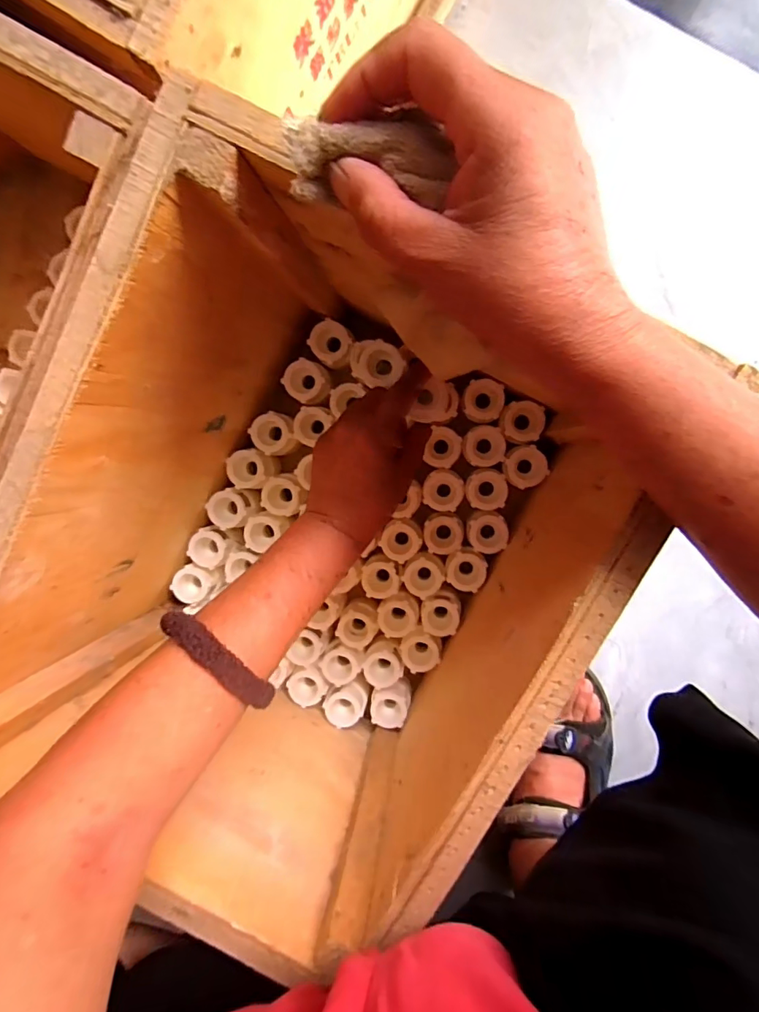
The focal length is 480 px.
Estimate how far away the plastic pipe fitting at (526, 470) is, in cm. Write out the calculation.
Edge pixels: (502, 467), (549, 467)
Physical size: about 4.3 cm
Size in the image = 549 - 502 = 47 px
Distance from the camera = focal length * physical size / size in the image = 480 * 4.3 / 47 = 43.9 cm
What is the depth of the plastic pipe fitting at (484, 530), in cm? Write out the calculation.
Edge pixels: (466, 533), (509, 533)
Physical size: about 4.1 cm
Size in the image = 509 - 466 = 43 px
Distance from the camera = focal length * physical size / size in the image = 480 * 4.1 / 43 = 45.8 cm
